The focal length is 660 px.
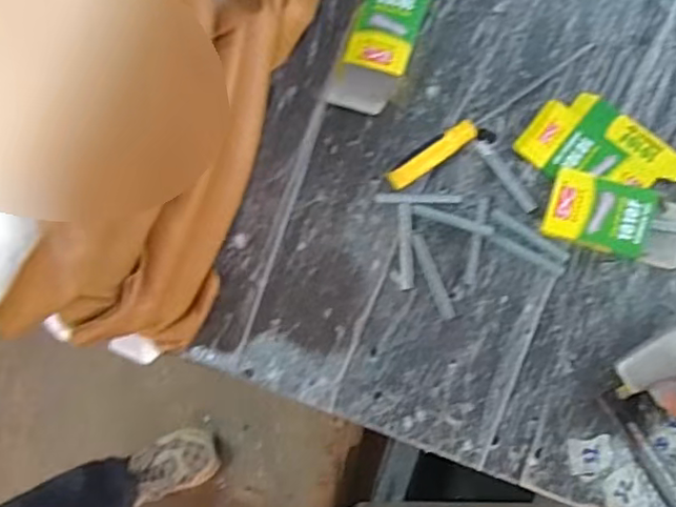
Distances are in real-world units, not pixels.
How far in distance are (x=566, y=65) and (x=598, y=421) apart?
0.412 meters

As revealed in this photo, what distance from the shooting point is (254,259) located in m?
0.830

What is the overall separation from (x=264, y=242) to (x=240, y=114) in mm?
154

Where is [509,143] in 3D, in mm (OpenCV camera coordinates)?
(201, -129, 763)

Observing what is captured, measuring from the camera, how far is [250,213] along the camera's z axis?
848 mm

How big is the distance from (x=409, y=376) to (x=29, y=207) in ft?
1.405

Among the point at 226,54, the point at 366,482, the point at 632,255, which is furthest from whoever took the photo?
the point at 366,482

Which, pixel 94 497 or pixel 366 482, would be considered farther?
pixel 366 482

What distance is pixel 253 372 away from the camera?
80.5cm

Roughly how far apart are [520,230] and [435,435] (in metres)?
0.255

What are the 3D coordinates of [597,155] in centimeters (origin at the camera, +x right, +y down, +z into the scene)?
(29.6, -11.3, 72.9)

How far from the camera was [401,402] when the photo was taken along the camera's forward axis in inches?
29.97

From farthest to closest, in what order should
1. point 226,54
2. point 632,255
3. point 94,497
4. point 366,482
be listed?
1. point 366,482
2. point 94,497
3. point 226,54
4. point 632,255

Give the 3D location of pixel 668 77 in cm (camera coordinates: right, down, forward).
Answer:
(37.8, -20.3, 72.5)

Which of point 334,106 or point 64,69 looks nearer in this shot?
point 64,69

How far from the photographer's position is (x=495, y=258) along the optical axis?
74.8 cm

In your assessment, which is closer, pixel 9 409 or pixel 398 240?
pixel 398 240

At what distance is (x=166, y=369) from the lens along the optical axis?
1467mm

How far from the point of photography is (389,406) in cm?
76.3

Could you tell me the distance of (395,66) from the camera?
0.789 metres

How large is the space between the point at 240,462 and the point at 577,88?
1.015 metres

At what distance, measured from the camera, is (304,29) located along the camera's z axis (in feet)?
2.780

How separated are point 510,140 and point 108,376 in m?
1.057
